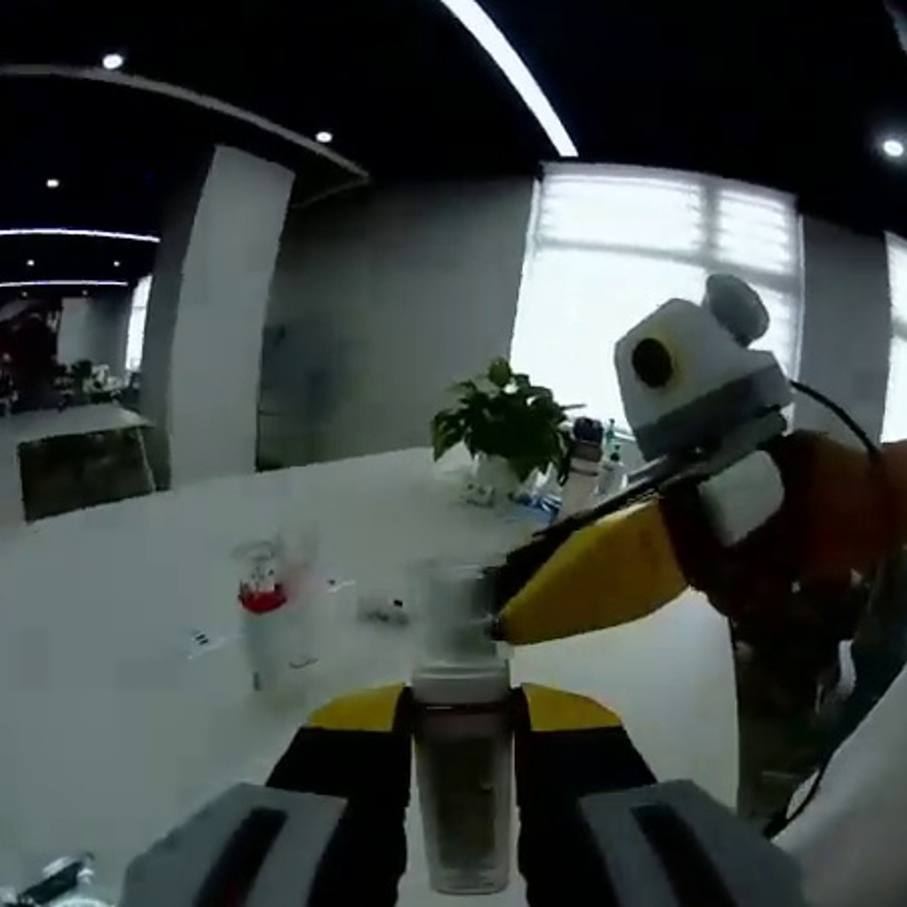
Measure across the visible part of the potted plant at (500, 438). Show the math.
True size ~ 28.1 cm
Edges: (476, 473), (538, 386)
Size in the image = sqrt((538 - 476)**2 + (473 - 386)**2) = 107 px
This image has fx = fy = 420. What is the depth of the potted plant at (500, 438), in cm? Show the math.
Distance from the camera = focal length * true size / size in the image = 420 * 28.1 / 107 = 110.3 cm
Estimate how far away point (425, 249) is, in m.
2.600
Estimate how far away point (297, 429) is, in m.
3.351
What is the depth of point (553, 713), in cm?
8.8
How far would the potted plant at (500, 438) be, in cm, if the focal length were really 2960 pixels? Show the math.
Distance from the camera = focal length * true size / size in the image = 2960 * 28.1 / 107 = 777.3 cm
